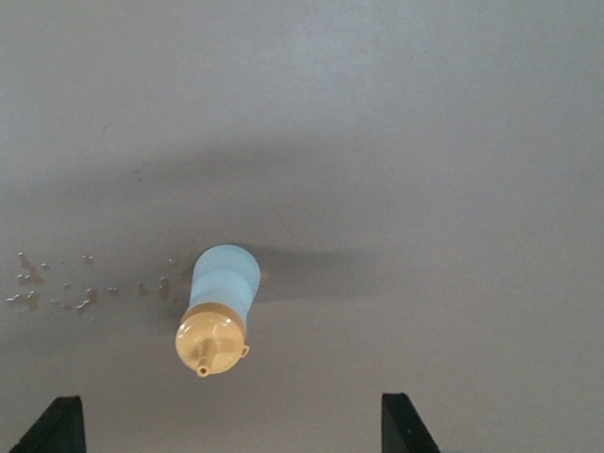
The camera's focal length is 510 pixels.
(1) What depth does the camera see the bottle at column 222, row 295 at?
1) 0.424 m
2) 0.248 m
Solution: 1
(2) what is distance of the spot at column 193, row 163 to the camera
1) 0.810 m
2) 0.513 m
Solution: 2
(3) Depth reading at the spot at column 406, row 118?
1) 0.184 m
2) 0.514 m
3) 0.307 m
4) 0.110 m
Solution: 2
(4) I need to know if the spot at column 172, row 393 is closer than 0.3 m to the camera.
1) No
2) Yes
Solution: 1
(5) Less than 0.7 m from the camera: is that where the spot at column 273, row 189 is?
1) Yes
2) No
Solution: 1
